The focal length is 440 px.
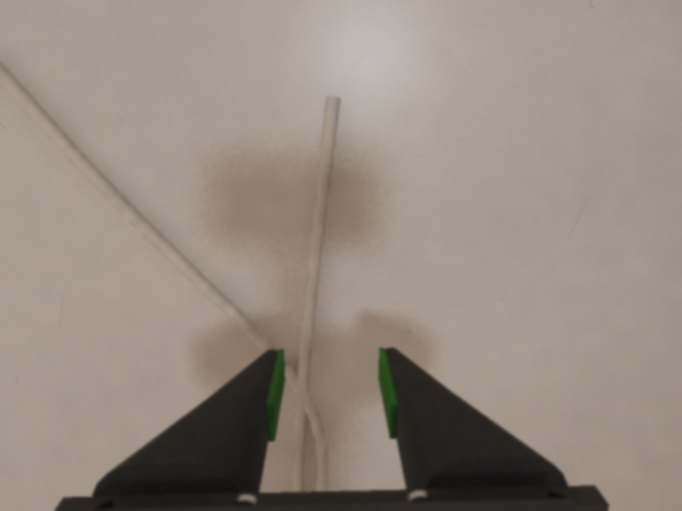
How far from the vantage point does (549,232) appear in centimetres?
21.8

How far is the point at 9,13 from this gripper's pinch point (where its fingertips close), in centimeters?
20.1

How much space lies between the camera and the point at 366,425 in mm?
251

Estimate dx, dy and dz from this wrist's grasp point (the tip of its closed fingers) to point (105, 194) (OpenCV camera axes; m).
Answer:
(-0.106, -0.068, 0.045)

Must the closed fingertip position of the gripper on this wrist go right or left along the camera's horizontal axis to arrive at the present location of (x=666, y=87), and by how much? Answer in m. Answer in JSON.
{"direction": "right", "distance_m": 0.150}

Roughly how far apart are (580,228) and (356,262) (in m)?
0.112

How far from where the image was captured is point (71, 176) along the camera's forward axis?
208 millimetres

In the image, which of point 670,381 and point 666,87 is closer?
point 666,87

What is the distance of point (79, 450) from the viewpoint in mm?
255

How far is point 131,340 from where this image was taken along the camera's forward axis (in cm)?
23.4

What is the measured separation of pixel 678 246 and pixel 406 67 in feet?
0.536

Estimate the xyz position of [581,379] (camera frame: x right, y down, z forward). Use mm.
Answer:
(133, 69, 243)

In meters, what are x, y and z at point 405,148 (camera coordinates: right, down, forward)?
(0.030, -0.050, 0.206)

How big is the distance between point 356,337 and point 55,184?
0.544 feet

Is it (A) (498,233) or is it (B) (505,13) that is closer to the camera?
(B) (505,13)

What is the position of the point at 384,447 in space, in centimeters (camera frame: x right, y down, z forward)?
(2.5, 11.2, 25.6)

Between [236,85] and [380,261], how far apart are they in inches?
4.19

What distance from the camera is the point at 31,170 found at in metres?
0.207

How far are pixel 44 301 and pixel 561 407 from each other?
0.286 metres

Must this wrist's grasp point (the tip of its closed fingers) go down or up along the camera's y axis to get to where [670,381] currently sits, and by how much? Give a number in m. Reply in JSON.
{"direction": "down", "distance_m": 0.031}

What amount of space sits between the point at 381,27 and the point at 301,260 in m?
0.112

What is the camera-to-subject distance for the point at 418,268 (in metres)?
0.223

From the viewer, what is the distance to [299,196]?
0.695ft

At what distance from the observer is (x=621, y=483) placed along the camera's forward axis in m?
0.265

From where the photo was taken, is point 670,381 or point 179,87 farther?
point 670,381
